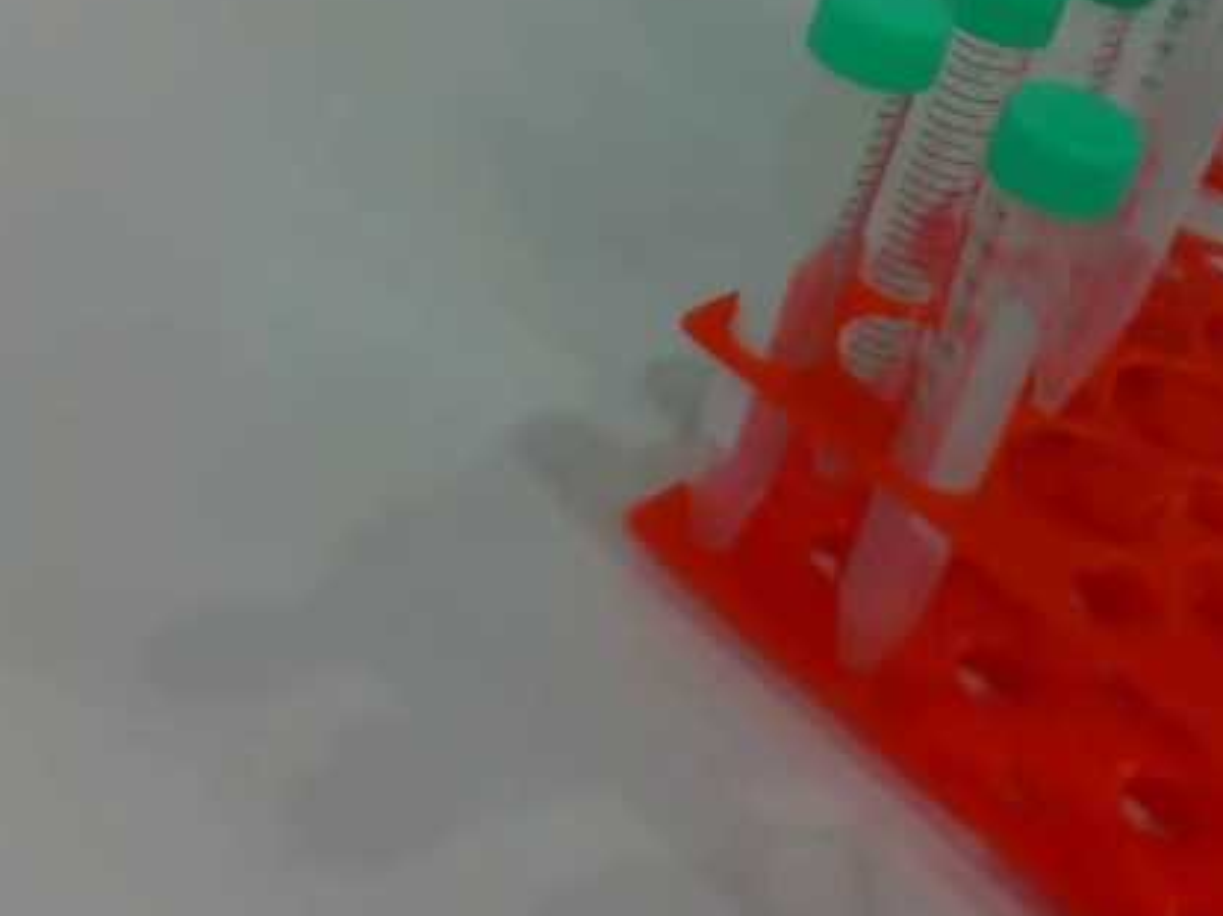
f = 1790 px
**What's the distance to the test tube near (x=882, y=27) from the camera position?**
The test tube near (x=882, y=27) is at a depth of 25.8cm.

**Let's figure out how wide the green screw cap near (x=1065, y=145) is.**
A grasp on the green screw cap near (x=1065, y=145) requires a jaw opening of about 2.0cm.

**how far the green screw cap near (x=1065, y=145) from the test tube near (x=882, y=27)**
The distance separating the green screw cap near (x=1065, y=145) and the test tube near (x=882, y=27) is roughly 3.3cm.

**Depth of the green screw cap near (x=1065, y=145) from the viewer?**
Seen from the camera, the green screw cap near (x=1065, y=145) lies at a depth of 24.5cm.

